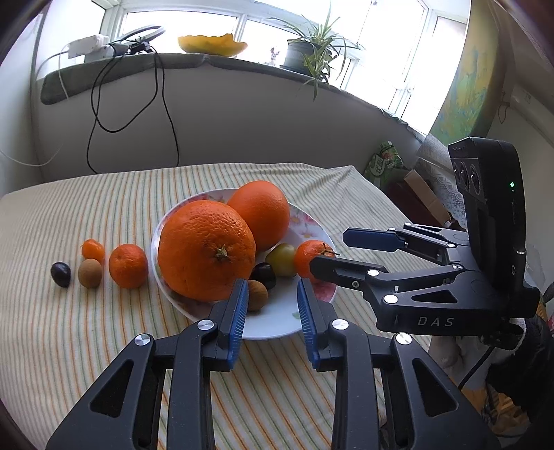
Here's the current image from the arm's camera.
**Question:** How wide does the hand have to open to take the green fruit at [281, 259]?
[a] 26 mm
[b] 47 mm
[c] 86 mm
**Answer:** a

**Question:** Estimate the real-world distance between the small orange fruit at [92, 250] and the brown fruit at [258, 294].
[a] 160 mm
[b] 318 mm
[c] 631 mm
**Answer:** a

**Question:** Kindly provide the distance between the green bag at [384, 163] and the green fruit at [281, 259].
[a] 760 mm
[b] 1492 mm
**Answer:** a

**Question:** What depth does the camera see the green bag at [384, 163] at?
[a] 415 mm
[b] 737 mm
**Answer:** b

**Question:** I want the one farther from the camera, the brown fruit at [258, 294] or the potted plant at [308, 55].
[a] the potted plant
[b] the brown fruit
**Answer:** a

